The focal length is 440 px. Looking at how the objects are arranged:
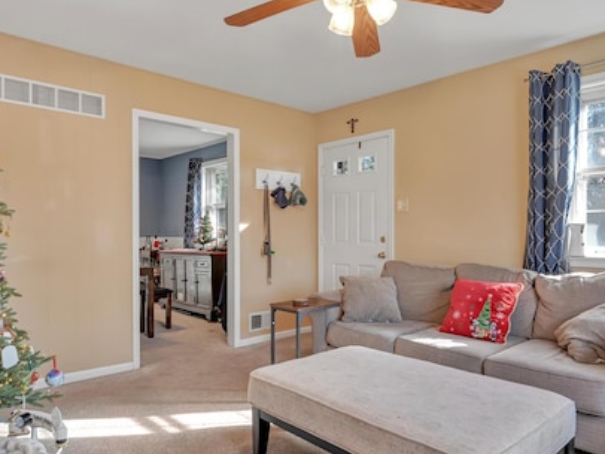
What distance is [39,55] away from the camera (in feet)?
10.7

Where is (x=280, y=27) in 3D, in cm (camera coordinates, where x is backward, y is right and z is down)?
(-300, -15, -133)

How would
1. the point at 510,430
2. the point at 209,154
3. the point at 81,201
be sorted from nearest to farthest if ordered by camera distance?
the point at 510,430
the point at 81,201
the point at 209,154

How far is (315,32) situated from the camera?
3.07m

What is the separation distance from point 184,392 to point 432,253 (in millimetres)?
2445

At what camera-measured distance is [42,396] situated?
6.95ft

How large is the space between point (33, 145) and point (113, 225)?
32.3 inches

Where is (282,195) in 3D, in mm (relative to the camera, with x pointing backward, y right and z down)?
(-4708, -217, -327)

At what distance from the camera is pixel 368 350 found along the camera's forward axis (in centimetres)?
246

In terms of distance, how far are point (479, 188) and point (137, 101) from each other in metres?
2.98

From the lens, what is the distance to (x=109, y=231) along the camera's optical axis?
3.59 meters

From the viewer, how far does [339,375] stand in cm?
204

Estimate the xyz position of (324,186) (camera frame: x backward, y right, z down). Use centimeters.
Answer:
(-507, 24, -45)

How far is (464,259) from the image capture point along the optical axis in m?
3.87

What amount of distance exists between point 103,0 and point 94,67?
39.0 inches

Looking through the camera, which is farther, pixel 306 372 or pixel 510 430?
pixel 306 372

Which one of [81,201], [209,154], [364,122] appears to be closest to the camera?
[81,201]

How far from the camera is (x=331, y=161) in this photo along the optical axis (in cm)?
502

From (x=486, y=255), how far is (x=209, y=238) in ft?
14.1

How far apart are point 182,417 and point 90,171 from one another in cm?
202

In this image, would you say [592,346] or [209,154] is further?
[209,154]

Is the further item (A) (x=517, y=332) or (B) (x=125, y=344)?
(B) (x=125, y=344)

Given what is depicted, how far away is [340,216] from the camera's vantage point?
4883 millimetres
